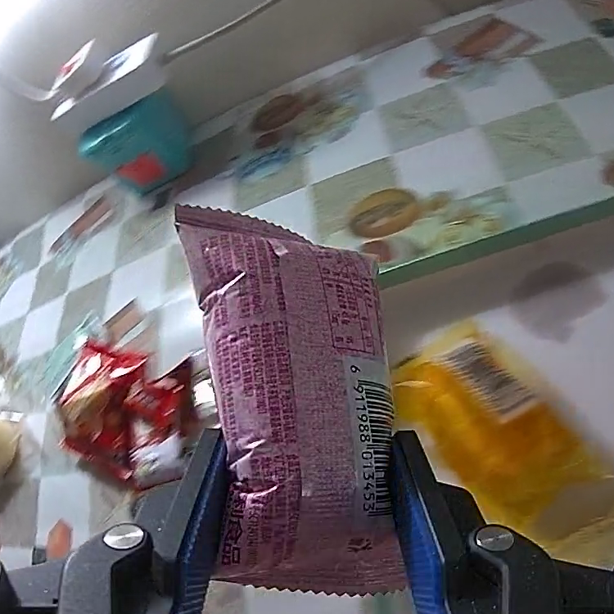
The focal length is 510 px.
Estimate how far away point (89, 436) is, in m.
0.317
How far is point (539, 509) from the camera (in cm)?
18.3
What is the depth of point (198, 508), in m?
0.088
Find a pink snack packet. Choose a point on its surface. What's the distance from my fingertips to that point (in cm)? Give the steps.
Where the fingertips would meet: pixel (306, 449), depth ≈ 12.9 cm
Pink snack packet: pixel (291, 311), depth ≈ 11.6 cm
Ahead = object depth - fingertip depth = 11.6 - 12.9 = -1.3 cm
Right of the fingertips ≈ -0.4 cm
Down from the fingertips ≈ -3.6 cm
Straight-line distance = √(ahead² + right² + down²) = √((-1.3)² + (-0.4)² + (-3.6)²) = 3.8 cm
